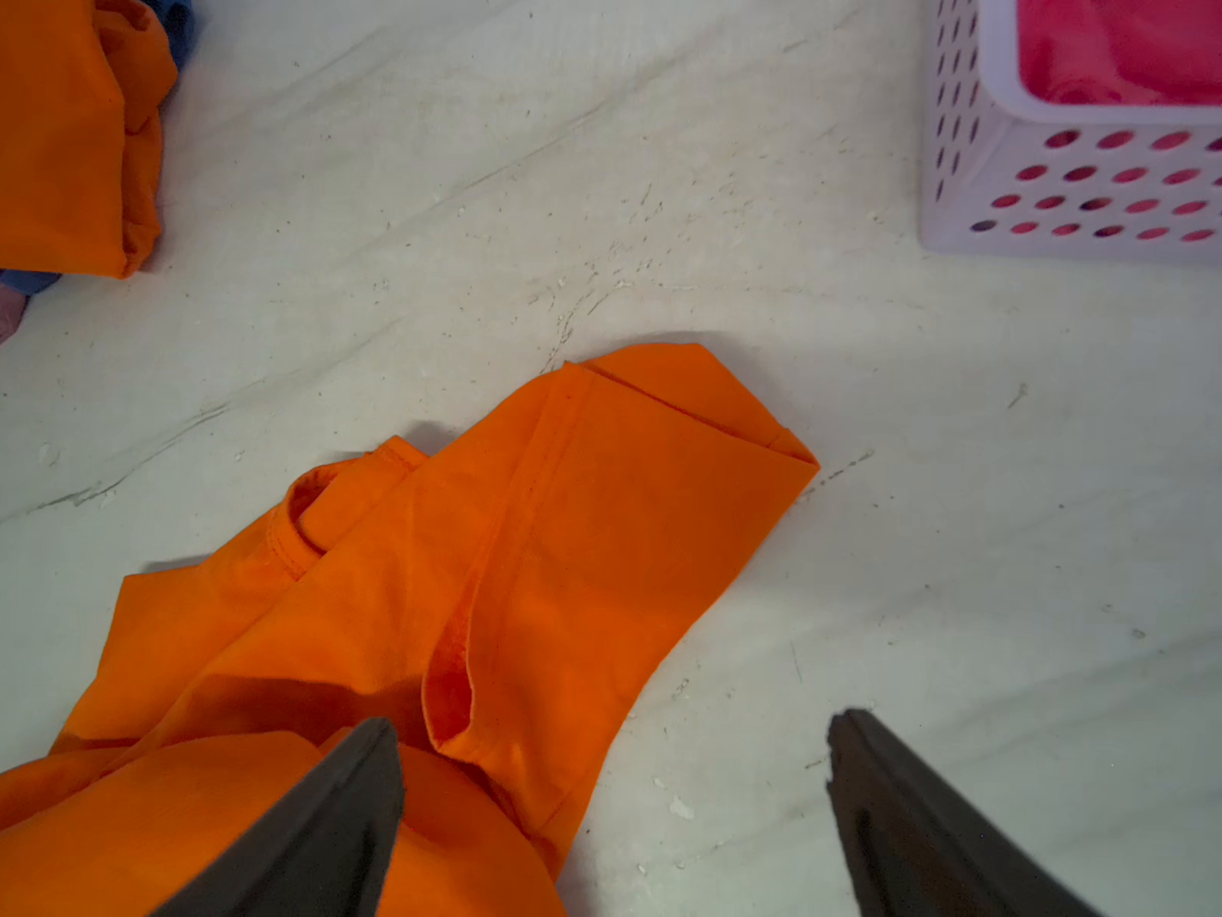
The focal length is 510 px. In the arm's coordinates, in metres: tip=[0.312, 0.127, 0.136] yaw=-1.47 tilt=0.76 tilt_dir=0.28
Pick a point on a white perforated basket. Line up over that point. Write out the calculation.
White perforated basket: pixel (1125, 183)
Where the gripper would land: (660, 672)
Error right in the image ≈ 0.164 m
Error up in the image ≈ 0.152 m
Image right, in the arm's axes = (cos(yaw), sin(yaw)) = (cos(-1.47), sin(-1.47)) = (0.101, -0.995)
Image up, in the arm's axes = (-sin(yaw), cos(yaw)) = (0.995, 0.101)
Move = error right × image right + error up × image up = 0.164 × (0.101, -0.995) + 0.152 × (0.995, 0.101) = (0.168, -0.148) m
Goal = tip + move = (0.312, 0.127) + (0.168, -0.148) = (0.480, -0.021) m
Distance to move = √(0.168² + (-0.148)²) = 0.224 m
Lined up to begin with (within 0.02 m)? 0.224 ≥ 0.02, so no
